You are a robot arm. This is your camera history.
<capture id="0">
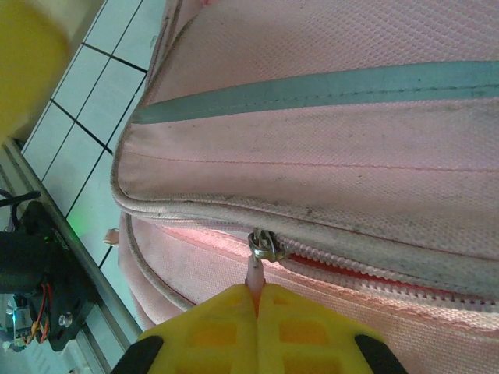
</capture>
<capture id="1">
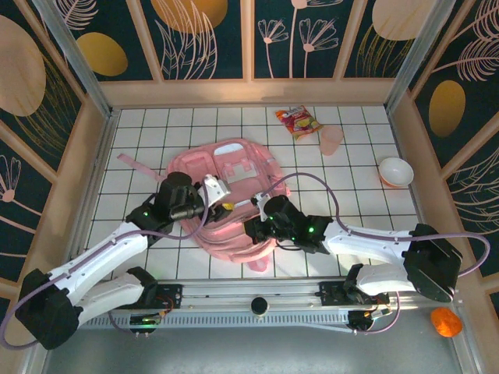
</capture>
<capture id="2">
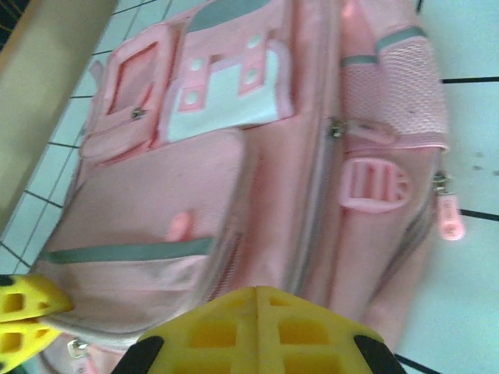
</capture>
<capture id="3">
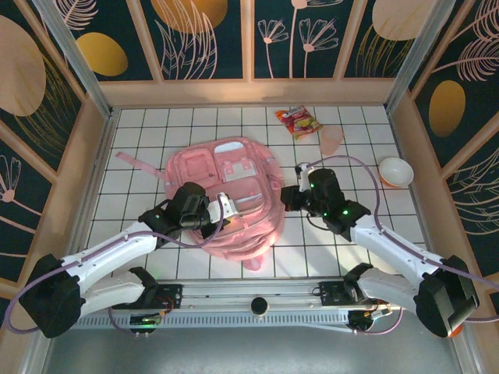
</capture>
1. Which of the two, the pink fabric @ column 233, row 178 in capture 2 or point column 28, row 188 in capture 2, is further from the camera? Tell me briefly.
Point column 28, row 188 in capture 2 is farther.
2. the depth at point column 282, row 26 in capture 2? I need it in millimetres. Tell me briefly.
It's 224 mm away.
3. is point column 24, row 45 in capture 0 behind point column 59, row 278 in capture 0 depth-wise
yep
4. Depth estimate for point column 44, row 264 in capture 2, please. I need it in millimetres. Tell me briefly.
About 236 mm from the camera.
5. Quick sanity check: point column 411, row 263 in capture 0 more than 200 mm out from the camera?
nope
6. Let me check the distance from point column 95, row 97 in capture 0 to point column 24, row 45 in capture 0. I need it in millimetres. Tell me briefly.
Roughly 206 mm.
